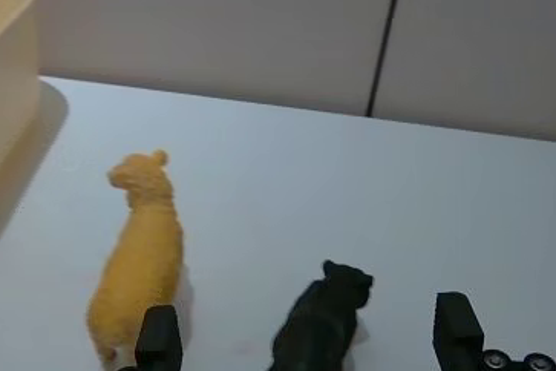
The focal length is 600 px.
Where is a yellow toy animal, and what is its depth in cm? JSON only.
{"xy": [138, 281], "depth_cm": 21.7}
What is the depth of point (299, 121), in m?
0.43
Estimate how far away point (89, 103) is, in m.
0.40
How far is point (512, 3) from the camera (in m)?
0.41
